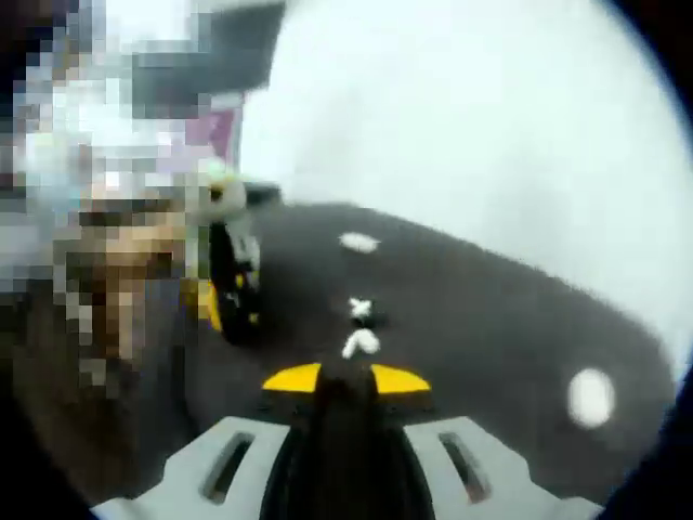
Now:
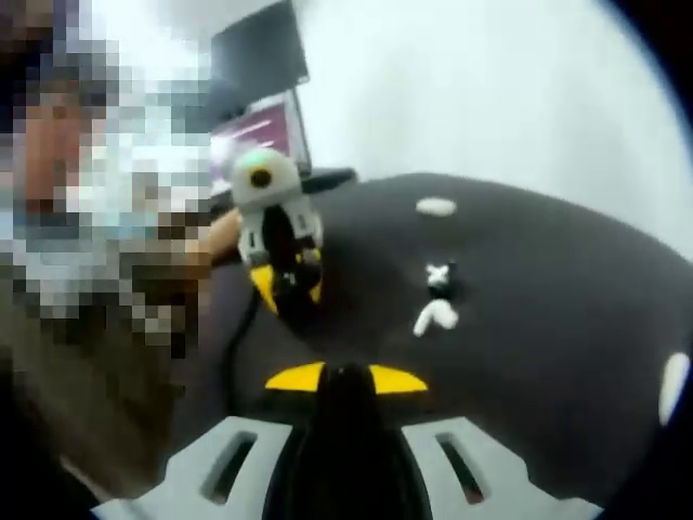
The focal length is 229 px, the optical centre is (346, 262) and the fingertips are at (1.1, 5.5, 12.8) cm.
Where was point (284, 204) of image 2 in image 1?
[226, 222]
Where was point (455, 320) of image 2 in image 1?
[377, 346]
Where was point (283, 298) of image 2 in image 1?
[227, 319]
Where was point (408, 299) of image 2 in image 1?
[336, 327]
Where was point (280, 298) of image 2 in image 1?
[226, 318]
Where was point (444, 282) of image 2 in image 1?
[366, 314]
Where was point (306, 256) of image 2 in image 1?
[249, 279]
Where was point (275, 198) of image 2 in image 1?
[221, 215]
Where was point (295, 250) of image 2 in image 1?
[235, 271]
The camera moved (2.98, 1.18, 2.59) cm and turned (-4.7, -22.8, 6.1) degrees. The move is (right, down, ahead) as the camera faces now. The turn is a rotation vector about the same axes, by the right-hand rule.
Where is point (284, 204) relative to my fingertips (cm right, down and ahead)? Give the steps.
Match in image 1: (226, 222)
Lens distortion: too large to triangulate
Depth by eye: about 24.8 cm
Right of the camera: about -7.1 cm
Down from the camera: about -6.6 cm
Offset = (right, down, depth) - fingertips = (-7.1, -6.6, 24.8) - (1.1, 5.5, 12.8) = (-8.2, -12.1, 12.0) cm
Is that point where the fingertips would close? no
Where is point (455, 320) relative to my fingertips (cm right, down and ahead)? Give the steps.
Match in image 1: (377, 346)
Lens distortion: too large to triangulate
Depth by eye: about 13.5 cm
Right of the camera: about 7.1 cm
Down from the camera: about 3.8 cm
Offset = (right, down, depth) - fingertips = (7.1, 3.8, 13.5) - (1.1, 5.5, 12.8) = (6.0, -1.7, 0.7) cm
Is that point where the fingertips would close? no
